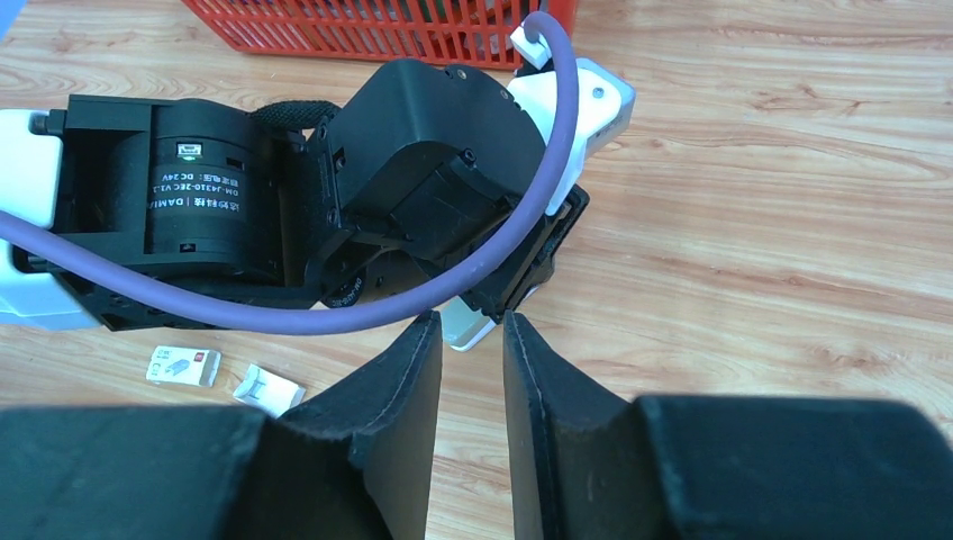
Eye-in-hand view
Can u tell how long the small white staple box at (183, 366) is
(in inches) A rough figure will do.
2 inches
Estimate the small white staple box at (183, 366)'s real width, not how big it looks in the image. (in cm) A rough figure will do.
3 centimeters
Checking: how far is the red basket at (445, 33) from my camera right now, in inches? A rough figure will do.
17 inches
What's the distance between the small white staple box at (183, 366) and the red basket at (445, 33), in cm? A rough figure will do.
38 centimeters
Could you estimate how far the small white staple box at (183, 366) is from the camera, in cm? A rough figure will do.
41 centimeters
